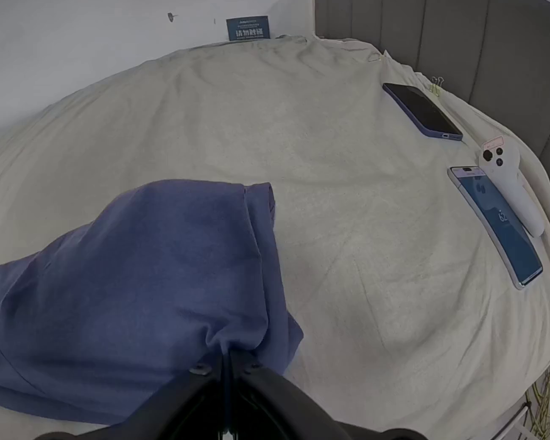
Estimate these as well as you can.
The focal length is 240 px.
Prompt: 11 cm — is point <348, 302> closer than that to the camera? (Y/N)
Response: N

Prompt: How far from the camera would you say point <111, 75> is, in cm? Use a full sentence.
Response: The estimated depth of point <111, 75> from the camera is 78.0 cm.

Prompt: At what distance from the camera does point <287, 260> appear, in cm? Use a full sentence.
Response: The camera is separated from point <287, 260> by 16.8 cm.

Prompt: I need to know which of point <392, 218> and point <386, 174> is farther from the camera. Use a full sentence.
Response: Between point <392, 218> and point <386, 174>, the object deeper in the scene is point <386, 174>.

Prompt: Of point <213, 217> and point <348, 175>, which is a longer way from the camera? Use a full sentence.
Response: From the camera's viewpoint, the farther of point <213, 217> and point <348, 175> is point <348, 175>.

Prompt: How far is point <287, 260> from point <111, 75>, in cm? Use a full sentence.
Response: The vector from point <287, 260> to point <111, 75> has a length of 116.1 cm.

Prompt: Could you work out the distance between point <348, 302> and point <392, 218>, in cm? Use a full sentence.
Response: Taking depth into account, point <348, 302> and point <392, 218> are 8.9 cm apart.

